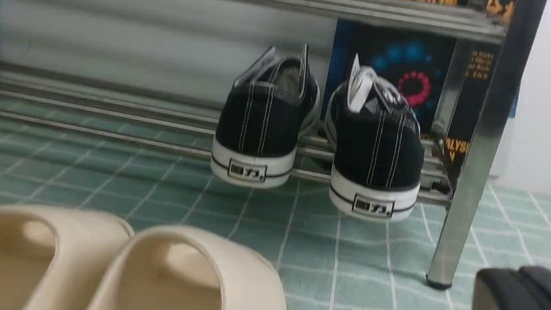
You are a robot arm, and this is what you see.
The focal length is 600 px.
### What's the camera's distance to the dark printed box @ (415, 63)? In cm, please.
About 68.5cm.

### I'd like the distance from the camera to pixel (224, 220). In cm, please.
About 57.0cm from the camera.

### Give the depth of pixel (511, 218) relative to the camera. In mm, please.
Around 651mm.

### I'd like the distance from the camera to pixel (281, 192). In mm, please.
Roughly 645mm from the viewpoint.

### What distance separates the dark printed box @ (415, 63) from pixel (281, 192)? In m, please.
About 0.211m apart.

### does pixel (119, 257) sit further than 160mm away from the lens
Yes.

